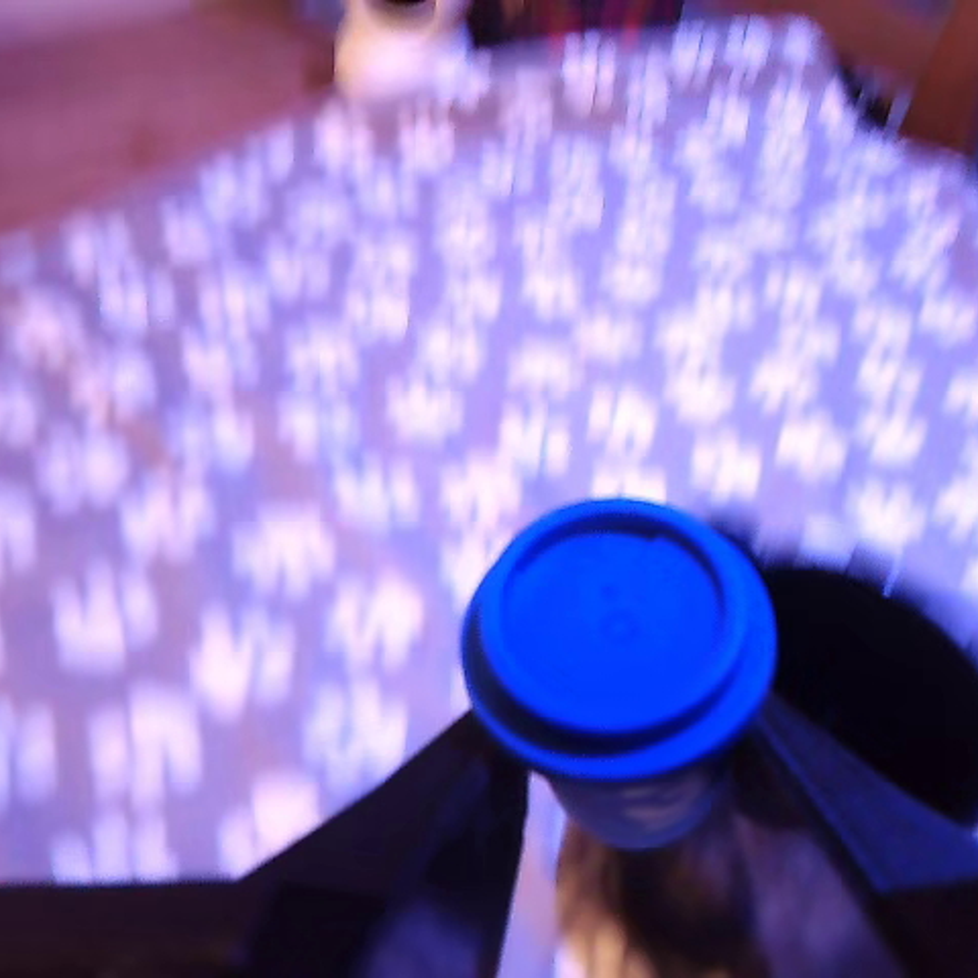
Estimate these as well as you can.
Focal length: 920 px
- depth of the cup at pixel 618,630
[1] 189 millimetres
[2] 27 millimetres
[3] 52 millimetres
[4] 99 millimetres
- 4
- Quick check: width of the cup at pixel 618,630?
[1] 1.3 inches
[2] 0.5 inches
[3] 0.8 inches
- 1
